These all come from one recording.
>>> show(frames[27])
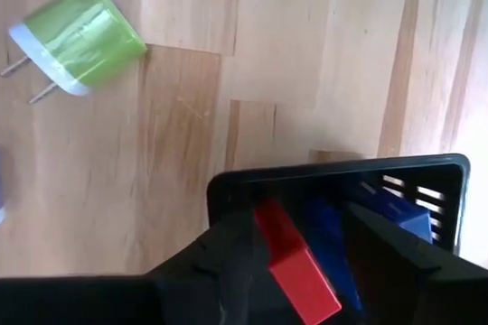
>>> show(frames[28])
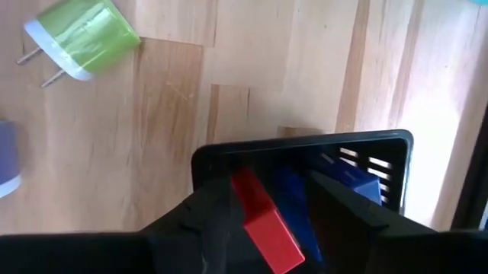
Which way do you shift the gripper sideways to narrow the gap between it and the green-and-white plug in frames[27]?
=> Left
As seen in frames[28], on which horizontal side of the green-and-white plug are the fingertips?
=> Right
